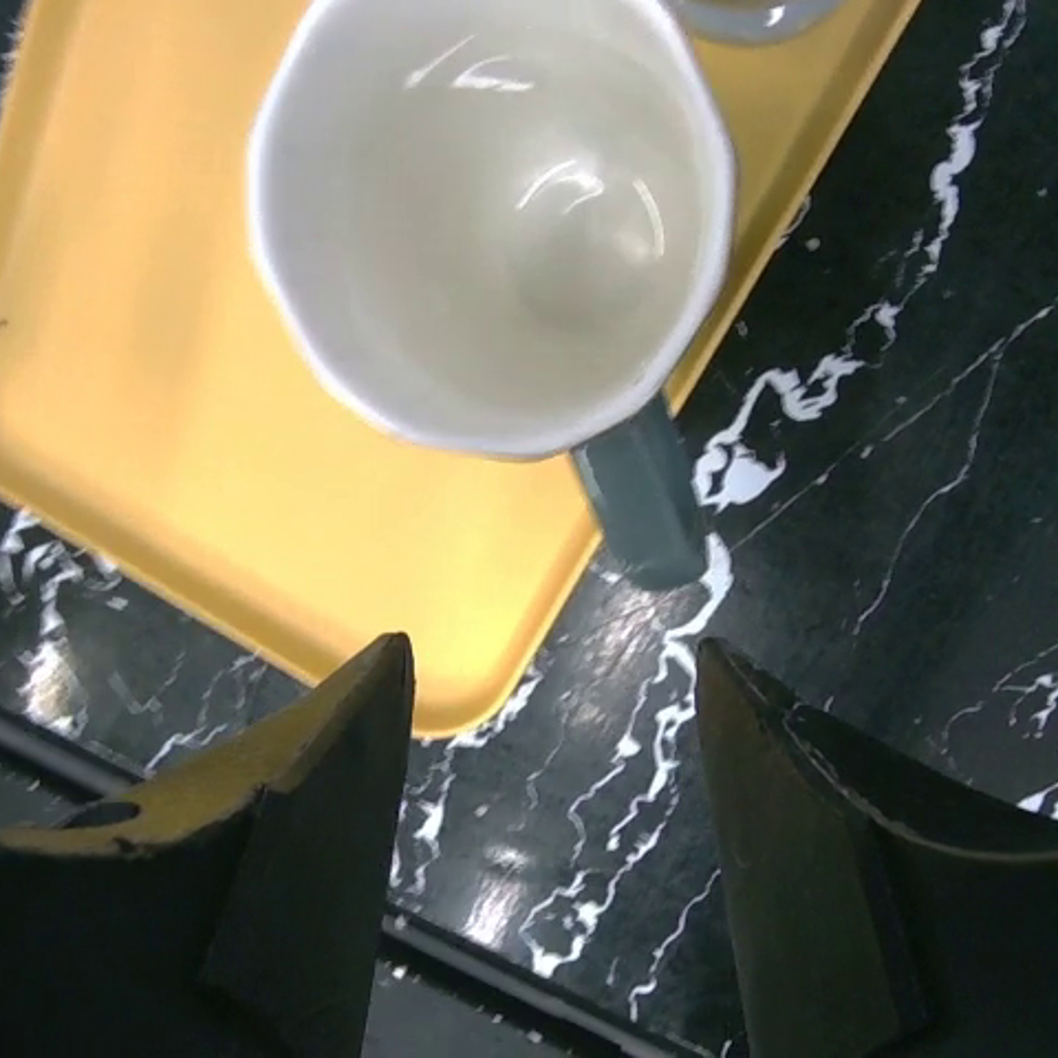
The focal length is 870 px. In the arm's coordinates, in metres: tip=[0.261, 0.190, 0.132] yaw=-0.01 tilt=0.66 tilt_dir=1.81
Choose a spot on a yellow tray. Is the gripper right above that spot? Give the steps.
Yellow tray: pixel (135, 375)
Where the gripper would land: (631, 511)
Offset right in the image ≈ -0.164 m
Offset up in the image ≈ 0.041 m
Image right, in the arm's axes = (cos(yaw), sin(yaw)) = (cos(-0.01), sin(-0.01)) = (1.000, -0.010)
Image up, in the arm's axes = (-sin(yaw), cos(yaw)) = (0.010, 1.000)
Move = offset right · image right + offset up · image up = -0.164 · (1.000, -0.010) + 0.041 · (0.010, 1.000) = (-0.164, 0.043) m
Goal = tip + move = (0.261, 0.190) + (-0.164, 0.043) = (0.097, 0.233) m
Distance to move = √((-0.164)² + 0.043²) = 0.170 m
Lined up (within 0.02 m)? 0.170 ≥ 0.02, so no
